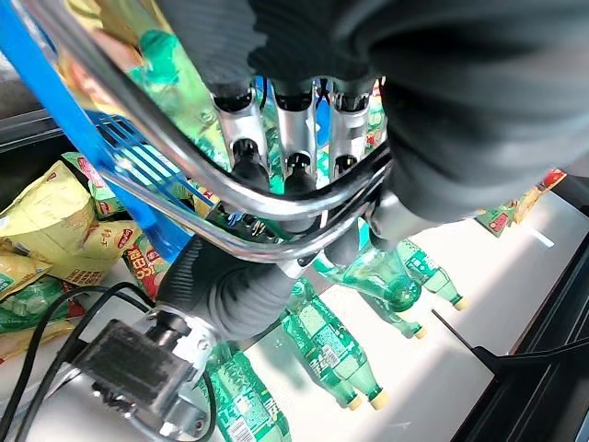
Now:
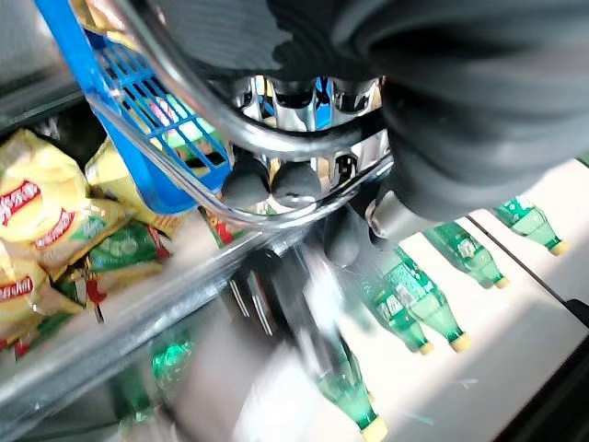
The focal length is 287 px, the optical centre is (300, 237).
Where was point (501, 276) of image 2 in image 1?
[419, 327]
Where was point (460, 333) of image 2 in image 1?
[379, 390]
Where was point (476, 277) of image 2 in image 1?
[399, 328]
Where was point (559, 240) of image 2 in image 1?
[460, 297]
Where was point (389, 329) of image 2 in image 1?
[321, 385]
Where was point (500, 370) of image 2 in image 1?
[421, 420]
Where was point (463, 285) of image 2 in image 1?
[388, 336]
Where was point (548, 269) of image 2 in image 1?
[458, 319]
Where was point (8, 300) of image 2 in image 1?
out of view
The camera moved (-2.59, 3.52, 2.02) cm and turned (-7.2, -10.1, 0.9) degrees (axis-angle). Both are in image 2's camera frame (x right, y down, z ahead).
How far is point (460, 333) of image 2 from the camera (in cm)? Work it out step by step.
In image 1: (379, 390)
Lens distortion: small
Corrected for the turn = (379, 390) rotated by (7.2, 10.1, -0.9) degrees = (433, 353)
Disparity in x = 433 - 460 = -27 px
Pixels from centre = 433 - 300 = 133 px
Depth = (focal length × move right - pixels from centre × move ahead) / disparity = (287 × (-2.59) - 133 × 2.02) / (-27) = (-743.33 - 268.66) / (-27) = -1011.99 / (-27) = 37.5 cm
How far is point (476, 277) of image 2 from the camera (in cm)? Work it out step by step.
In image 1: (399, 328)
Lens distortion: small
Corrected for the turn = (399, 328) rotated by (7.2, 10.1, -0.9) degrees = (457, 293)
Disparity in x = 457 - 476 = -19 px
Pixels from centre = 457 - 300 = 157 px
Depth = (focal length × move right - pixels from centre × move ahead) / disparity = (287 × (-2.59) - 157 × 2.02) / (-19) = (-743.33 - 317.14) / (-19) = -1060.47 / (-19) = 55.8 cm
